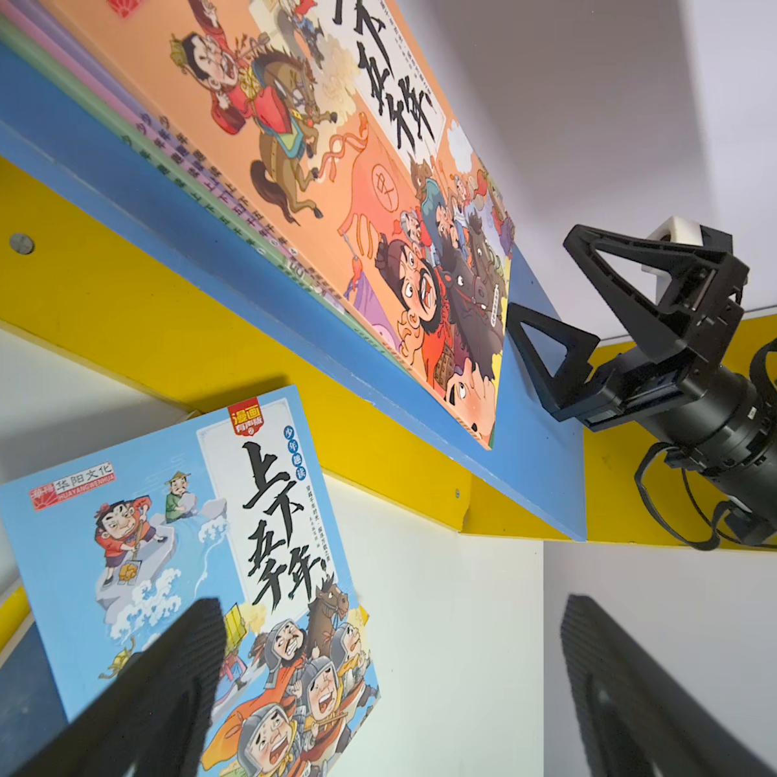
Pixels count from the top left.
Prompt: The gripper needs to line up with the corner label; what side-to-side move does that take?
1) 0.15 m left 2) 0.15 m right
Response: 1)

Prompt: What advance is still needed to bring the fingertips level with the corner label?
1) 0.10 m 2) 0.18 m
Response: 1)

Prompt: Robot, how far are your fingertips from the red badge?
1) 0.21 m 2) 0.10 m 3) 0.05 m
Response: 1)

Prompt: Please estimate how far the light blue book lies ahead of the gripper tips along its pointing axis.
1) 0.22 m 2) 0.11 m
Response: 2)

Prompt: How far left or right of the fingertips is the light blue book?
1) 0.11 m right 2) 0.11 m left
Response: 2)

